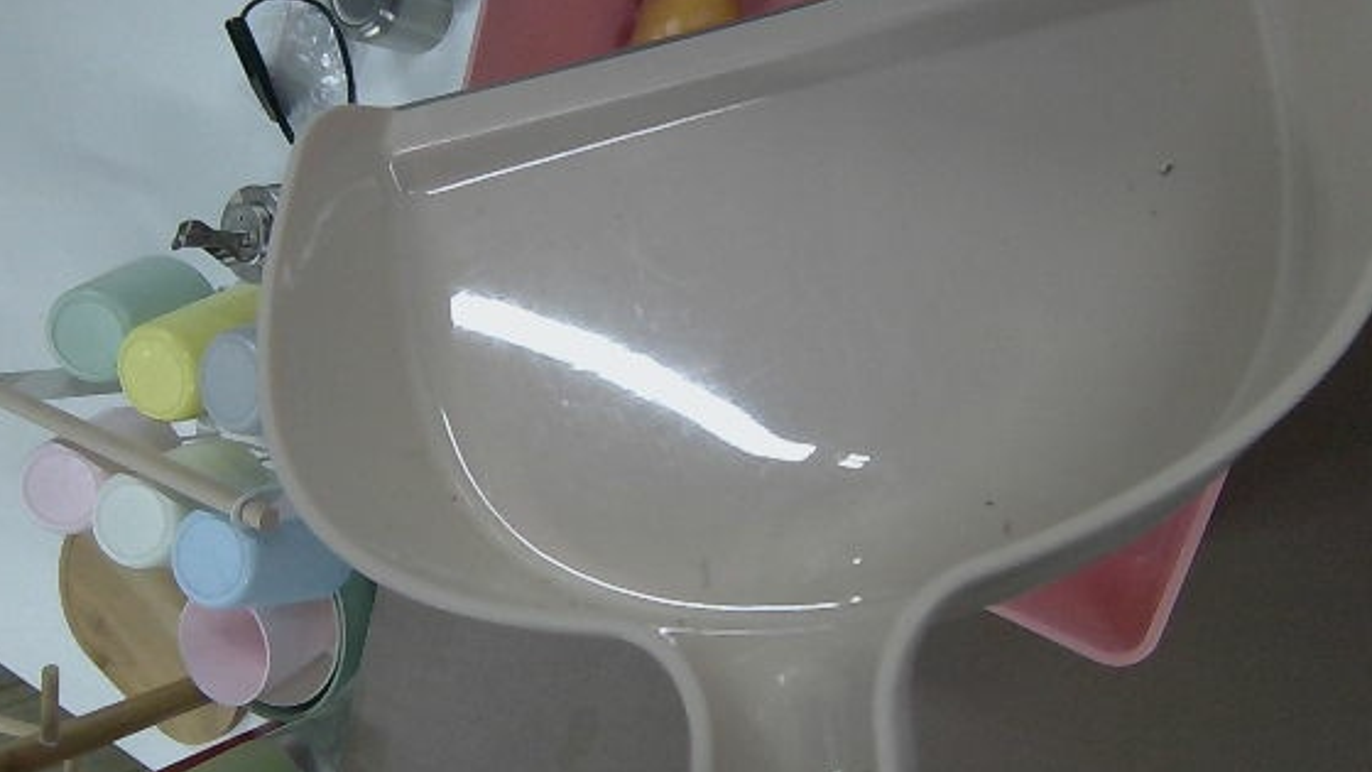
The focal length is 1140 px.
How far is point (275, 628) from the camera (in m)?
0.632
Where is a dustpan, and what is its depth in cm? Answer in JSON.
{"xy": [743, 349], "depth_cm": 24.2}
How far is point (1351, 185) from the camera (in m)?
0.201
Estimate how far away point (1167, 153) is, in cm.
23.5
